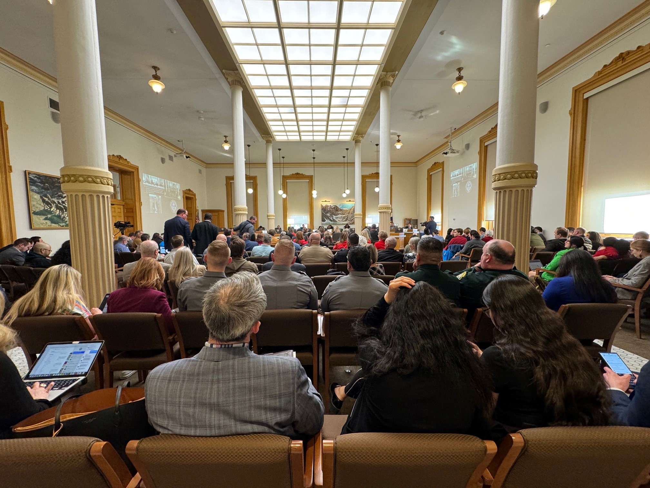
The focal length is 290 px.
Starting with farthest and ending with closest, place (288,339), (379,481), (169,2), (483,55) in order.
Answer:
(483,55), (169,2), (288,339), (379,481)

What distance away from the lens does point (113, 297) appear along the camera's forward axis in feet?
7.00

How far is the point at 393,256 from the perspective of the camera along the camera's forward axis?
407 cm

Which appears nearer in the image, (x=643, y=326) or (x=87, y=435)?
(x=87, y=435)

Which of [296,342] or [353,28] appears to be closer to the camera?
[296,342]

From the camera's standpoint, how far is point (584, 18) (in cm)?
518

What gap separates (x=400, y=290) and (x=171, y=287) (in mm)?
2539

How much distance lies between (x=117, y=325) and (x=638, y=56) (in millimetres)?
8395

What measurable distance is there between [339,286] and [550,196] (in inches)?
307

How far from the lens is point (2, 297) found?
4.30ft

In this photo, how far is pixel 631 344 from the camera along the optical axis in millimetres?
3006

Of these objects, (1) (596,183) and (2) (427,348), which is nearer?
(2) (427,348)

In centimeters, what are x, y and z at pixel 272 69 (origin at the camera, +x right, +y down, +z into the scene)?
(-123, -412, 680)

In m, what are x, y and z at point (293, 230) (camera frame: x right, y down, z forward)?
(-1.30, -0.56, 12.07)

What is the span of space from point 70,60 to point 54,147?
5.92m

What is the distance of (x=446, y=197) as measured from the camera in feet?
44.4

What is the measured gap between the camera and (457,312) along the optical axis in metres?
1.81

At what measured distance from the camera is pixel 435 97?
28.2 ft

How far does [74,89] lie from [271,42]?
14.3ft

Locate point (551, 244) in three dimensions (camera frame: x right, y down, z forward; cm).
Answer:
(420, 1, 532)

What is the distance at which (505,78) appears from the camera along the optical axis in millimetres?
2779

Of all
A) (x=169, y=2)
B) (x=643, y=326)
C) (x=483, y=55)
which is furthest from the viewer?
(x=483, y=55)

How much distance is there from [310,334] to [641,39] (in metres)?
7.58
